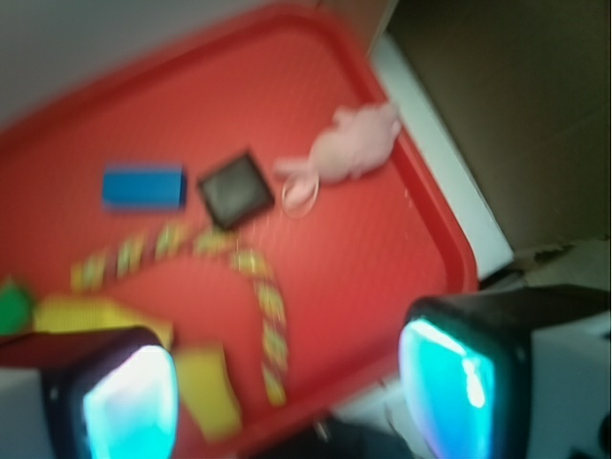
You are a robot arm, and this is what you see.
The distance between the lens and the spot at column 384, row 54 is 266 millimeters.
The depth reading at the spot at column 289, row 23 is 260 millimeters.
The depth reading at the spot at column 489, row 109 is 220 millimeters.
